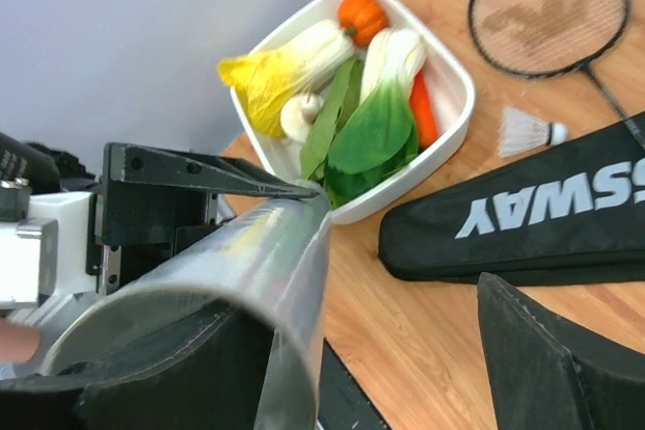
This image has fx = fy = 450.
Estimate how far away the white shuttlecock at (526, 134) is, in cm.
55.9
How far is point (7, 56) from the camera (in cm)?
54.8
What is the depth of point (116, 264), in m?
0.267
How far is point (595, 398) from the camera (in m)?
0.067
